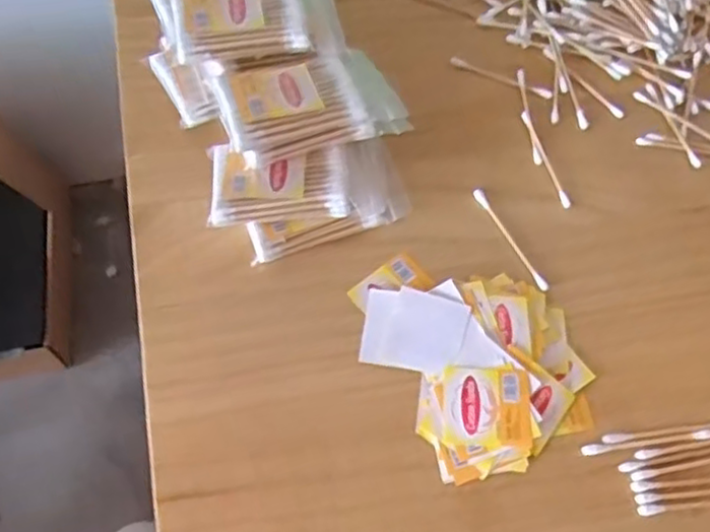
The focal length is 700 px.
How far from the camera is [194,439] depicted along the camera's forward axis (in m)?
0.334

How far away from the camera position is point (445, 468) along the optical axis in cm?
33.6

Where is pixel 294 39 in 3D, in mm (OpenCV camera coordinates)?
(-34, -125, 382)

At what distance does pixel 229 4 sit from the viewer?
388 mm

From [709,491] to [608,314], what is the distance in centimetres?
10.0

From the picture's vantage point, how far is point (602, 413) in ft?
1.163

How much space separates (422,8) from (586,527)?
0.350m

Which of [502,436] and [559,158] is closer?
[502,436]

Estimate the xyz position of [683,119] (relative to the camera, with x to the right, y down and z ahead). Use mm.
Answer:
(213, -95, 452)

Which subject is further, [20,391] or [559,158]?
[20,391]

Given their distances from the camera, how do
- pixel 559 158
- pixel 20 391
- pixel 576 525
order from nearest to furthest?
pixel 576 525, pixel 559 158, pixel 20 391

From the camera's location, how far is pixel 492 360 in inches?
14.07

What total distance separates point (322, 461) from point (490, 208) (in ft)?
0.581

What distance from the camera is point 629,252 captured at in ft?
1.315

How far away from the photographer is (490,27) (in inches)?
19.02

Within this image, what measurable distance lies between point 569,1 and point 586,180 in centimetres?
14.1

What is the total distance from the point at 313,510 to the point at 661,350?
0.203m

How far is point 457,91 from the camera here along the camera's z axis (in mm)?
452

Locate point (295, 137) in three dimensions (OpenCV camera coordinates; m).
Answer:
(-0.031, -0.067, 0.361)

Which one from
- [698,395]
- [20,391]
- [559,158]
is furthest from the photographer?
[20,391]

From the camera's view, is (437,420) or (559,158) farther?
(559,158)

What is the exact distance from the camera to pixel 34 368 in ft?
2.926

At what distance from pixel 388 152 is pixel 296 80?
0.238 feet
